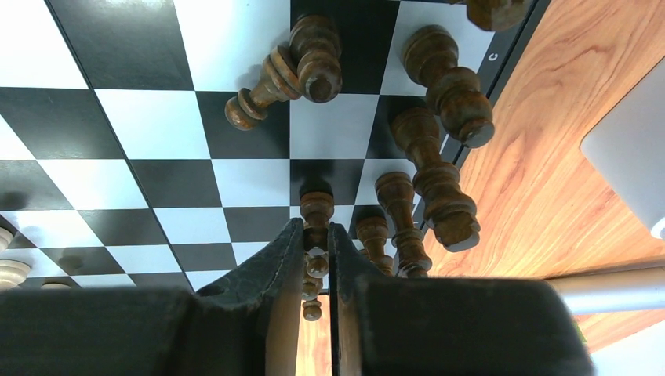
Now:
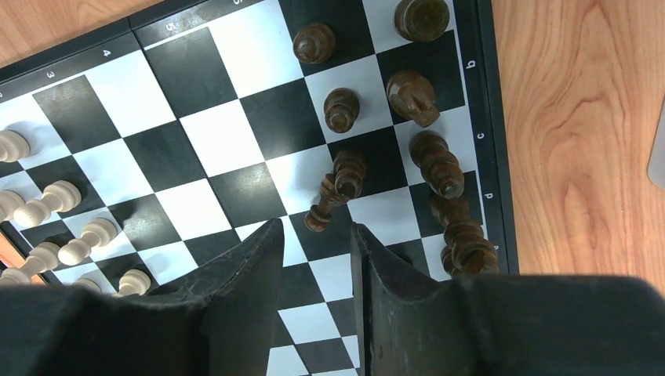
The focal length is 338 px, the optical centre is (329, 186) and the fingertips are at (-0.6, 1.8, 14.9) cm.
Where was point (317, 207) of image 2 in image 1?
[250, 94]
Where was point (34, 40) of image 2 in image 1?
out of view
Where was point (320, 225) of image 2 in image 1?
[249, 123]
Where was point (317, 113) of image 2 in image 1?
out of view
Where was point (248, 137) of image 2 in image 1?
out of view
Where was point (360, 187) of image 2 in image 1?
[338, 89]
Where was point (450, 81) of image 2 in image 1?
out of view
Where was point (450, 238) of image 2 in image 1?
[424, 183]
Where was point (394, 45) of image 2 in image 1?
out of view
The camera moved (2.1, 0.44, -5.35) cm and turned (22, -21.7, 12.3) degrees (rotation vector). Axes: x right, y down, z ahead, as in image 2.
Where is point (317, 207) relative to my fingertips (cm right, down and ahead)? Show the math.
Match in image 1: (250, 94)
Lens distortion: small
With the camera's turn undone = (250, 94) rotated by (-22, 21.7, -12.3) degrees = (378, 232)
Disparity in x = 378 - 317 = 61 px
Pixels from centre = 378 - 329 = 49 px
Depth = (focal length * move right - pixels from centre * move ahead) / disparity = (338 * 2.1 - 49 * (-5.35)) / 61 = (709.8 - (-262.15)) / 61 = 971.95 / 61 = 15.9 cm
Right of the camera = (x - centre x) * depth / focal length = (317 - 329) * 15.9 / 338 = -0.6 cm
Down from the camera = (y - centre y) * depth / focal length = (207 - 186) * 15.9 / 338 = 1.0 cm
From the fingertips = (right, down, depth) - fingertips = (-0.6, 1.0, 15.9) - (-0.6, 1.8, 14.9) = (0.0, -0.8, 1.0) cm
Is that point where the fingertips would close? maybe
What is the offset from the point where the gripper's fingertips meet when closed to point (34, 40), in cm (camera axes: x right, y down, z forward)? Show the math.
Match in image 1: out of view, so can't triangulate
Depth ~ 16.3 cm
Right of the camera ~ -14.4 cm
Down from the camera ~ -7.1 cm
From the fingertips = (right, down, depth) - fingertips = (-14.4, -7.1, 16.3) - (-0.6, 1.8, 14.9) = (-13.8, -8.9, 1.4) cm
Is that point where the fingertips would close? no
